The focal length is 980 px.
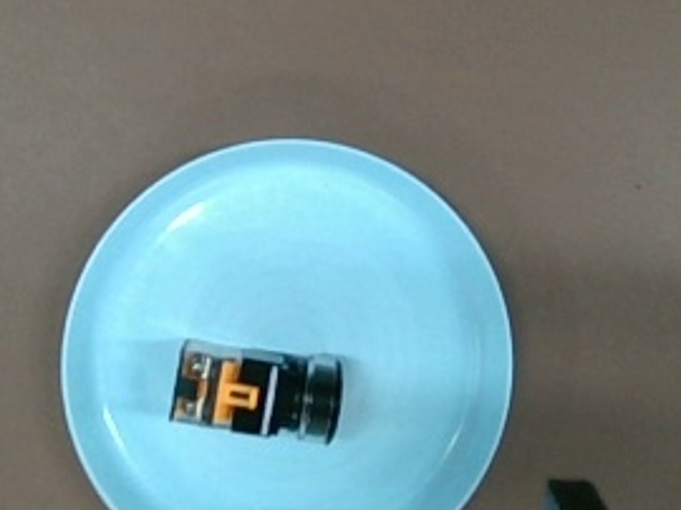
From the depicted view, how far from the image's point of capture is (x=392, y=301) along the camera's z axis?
0.425 m

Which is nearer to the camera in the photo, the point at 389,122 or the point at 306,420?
the point at 306,420

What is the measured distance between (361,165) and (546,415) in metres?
0.138

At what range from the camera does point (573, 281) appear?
0.438 metres

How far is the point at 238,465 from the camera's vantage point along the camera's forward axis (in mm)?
425

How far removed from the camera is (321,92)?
0.425m

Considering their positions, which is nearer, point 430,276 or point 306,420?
point 306,420

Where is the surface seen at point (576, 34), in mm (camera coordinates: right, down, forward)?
(105, -99, 432)

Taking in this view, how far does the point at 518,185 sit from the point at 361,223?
0.073 meters

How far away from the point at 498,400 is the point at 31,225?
21.3 cm

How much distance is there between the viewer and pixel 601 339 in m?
0.440

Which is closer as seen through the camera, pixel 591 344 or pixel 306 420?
pixel 306 420

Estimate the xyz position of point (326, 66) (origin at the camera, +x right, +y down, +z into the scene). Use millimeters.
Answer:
(-6, -83, 424)

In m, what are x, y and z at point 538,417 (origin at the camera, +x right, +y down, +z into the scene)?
(0.087, 0.070, 0.440)

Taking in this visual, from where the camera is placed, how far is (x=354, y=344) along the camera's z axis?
42.6cm

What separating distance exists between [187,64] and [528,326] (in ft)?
0.618

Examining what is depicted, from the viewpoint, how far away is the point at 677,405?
44.4 cm

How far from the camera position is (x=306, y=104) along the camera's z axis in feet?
1.393

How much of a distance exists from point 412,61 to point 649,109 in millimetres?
109

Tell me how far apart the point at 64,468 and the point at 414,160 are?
20.1 centimetres

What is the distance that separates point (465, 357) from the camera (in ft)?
1.395
